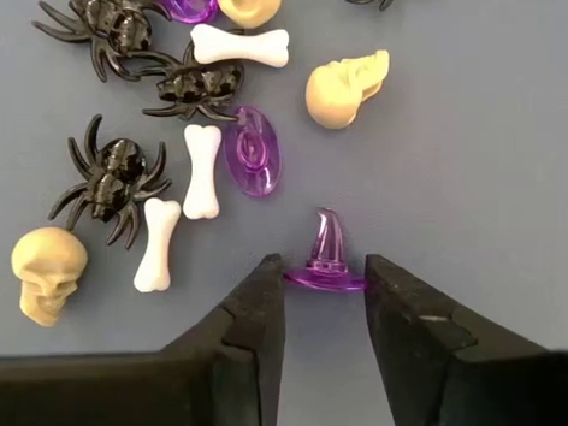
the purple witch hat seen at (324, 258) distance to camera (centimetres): 10.7
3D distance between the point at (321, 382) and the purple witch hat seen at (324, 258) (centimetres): 3.6
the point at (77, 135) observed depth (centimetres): 10.4
